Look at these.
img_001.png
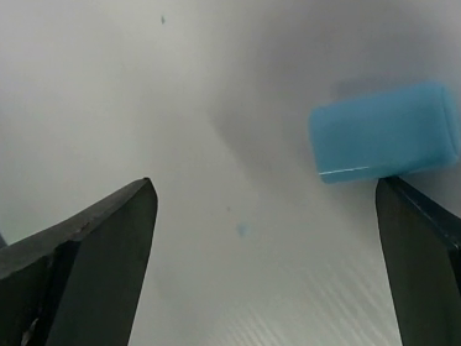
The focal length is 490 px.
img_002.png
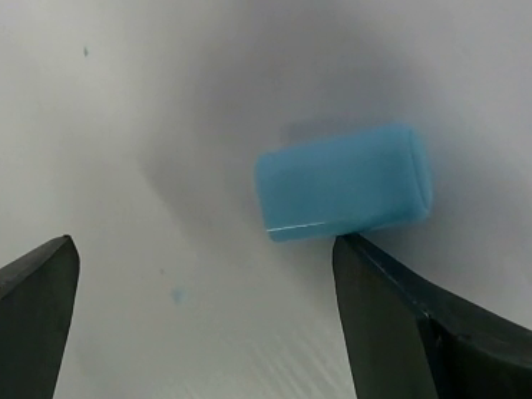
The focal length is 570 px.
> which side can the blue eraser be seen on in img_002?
right
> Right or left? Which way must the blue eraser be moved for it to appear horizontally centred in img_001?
left
